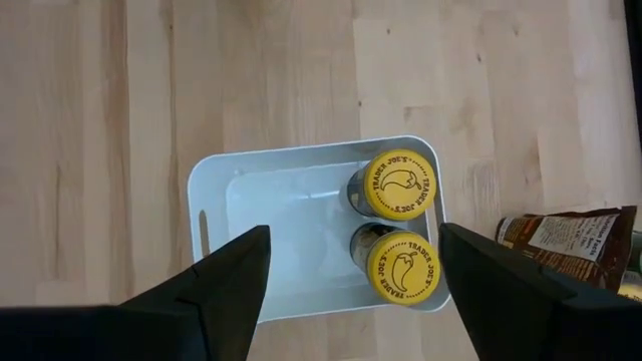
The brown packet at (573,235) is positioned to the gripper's right.
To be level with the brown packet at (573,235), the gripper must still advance one hundred twenty-eight millimetres.
